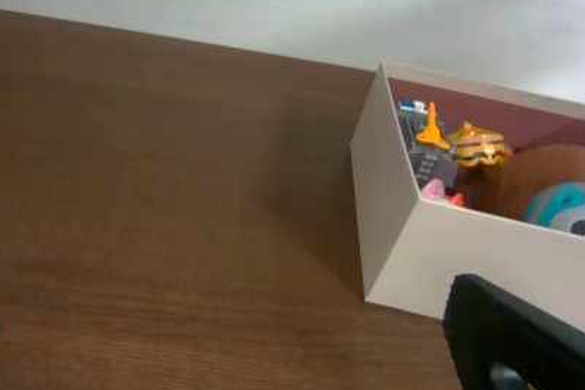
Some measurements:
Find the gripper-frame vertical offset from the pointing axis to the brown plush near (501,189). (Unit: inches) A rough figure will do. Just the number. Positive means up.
-5
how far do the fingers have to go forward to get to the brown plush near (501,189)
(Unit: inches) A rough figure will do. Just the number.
9
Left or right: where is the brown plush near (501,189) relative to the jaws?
right
